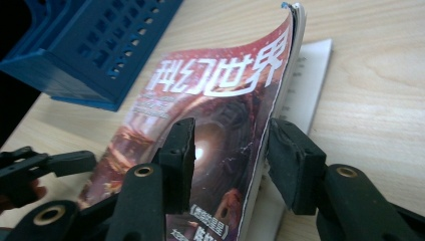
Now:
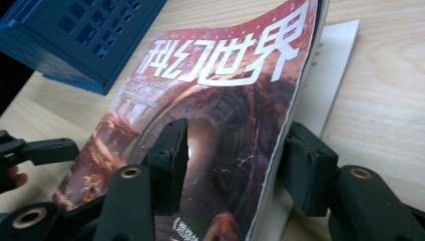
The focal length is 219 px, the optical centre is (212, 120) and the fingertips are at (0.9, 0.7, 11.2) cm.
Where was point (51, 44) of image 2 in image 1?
[72, 68]
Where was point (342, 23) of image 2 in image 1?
[319, 41]
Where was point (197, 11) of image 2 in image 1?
[197, 34]
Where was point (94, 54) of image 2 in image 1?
[107, 75]
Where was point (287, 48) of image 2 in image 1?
[275, 61]
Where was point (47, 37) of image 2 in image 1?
[68, 62]
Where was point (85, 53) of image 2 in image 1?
[100, 75]
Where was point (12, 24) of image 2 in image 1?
[41, 53]
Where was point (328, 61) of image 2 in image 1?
[310, 72]
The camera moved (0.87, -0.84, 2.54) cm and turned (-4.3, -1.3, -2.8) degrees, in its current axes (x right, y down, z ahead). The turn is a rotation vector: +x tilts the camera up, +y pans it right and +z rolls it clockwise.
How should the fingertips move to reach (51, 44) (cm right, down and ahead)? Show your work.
Match in image 1: (72, 68)
Lens distortion: small
Without the rotation = (72, 68) rotated by (4.3, 1.3, 2.8) degrees = (79, 44)
Disparity in x = 79 - 51 = 28 px
Pixels from centre = 79 - 212 = -133 px
Depth = (focal length × move right - pixels from centre × move ahead) / disparity = (219 × 0.87 - (-133) × 2.54) / 28 = (190.53 - (-337.82)) / 28 = 528.35 / 28 = 18.9 cm
Right of the camera = (x - centre x) × depth / focal length = (51 - 212) × 18.9 / 219 = -13.9 cm
Down from the camera = (y - centre y) × depth / focal length = (44 - 120) × 18.9 / 219 = -6.6 cm
From the fingertips = (right, down, depth) - fingertips = (-13.9, -6.6, 18.9) - (0.9, 0.7, 11.2) = (-14.8, -7.3, 7.7) cm
Between the fingers? no
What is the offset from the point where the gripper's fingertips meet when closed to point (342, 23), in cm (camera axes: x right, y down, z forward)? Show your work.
Match in image 1: (319, 41)
Lens distortion: small
Without the rotation = (319, 41) rotated by (4.3, 1.3, 2.8) degrees = (333, 27)
Disparity in x = 333 - 342 = -9 px, too small to triangulate
Estimated depth ≈ 13.0 cm
Right of the camera = (x - centre x) × depth / focal length = (342 - 212) × 13.0 / 219 = 7.7 cm
Down from the camera = (y - centre y) × depth / focal length = (23 - 120) × 13.0 / 219 = -5.8 cm
From the fingertips = (right, down, depth) - fingertips = (7.7, -5.8, 13.0) - (0.9, 0.7, 11.2) = (6.8, -6.5, 1.8) cm
Between the fingers? no
